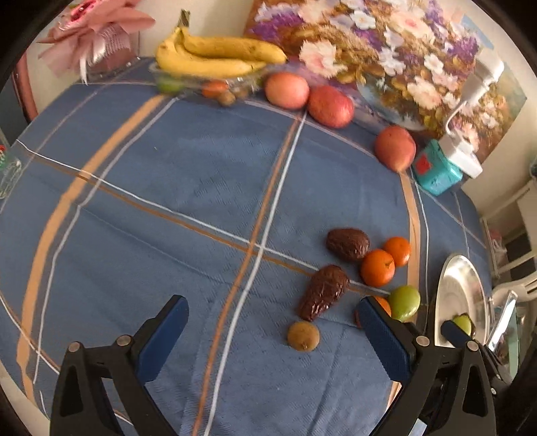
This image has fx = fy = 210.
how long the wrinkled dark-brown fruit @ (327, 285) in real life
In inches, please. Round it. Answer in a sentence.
That's around 2 inches.
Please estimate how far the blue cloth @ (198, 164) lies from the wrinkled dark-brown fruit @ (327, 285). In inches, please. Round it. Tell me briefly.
Best guess: 7 inches.
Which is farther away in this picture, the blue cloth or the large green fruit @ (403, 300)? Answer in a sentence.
That would be the blue cloth.
